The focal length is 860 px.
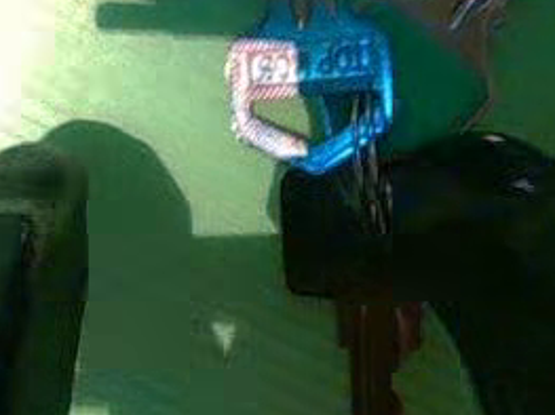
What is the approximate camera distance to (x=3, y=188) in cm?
9.2

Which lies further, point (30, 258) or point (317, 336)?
point (317, 336)

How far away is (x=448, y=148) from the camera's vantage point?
0.340ft

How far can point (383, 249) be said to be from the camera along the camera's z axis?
0.365 feet

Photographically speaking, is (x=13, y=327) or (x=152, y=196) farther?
(x=152, y=196)

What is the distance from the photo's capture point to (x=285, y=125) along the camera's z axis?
0.109 metres

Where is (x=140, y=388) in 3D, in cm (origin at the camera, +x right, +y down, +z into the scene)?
(-1.9, 2.5, 11.9)

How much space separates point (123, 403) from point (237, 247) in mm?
27

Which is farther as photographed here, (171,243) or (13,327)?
(171,243)

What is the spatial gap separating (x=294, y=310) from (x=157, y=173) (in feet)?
0.085

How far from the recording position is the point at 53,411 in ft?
0.261

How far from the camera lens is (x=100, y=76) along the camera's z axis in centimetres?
11.1

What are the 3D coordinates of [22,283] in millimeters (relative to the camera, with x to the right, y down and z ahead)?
(-21, 6, 70)

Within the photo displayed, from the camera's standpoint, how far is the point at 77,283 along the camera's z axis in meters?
0.099

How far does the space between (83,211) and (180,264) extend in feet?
0.064

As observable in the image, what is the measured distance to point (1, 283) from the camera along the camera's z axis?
0.069 meters

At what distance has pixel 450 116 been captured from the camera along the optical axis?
10.8 centimetres

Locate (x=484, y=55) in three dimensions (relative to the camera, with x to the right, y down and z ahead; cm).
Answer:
(2.6, -1.9, 10.9)

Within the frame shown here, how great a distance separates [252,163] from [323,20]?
2.1 centimetres

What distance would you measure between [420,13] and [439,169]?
0.067 ft
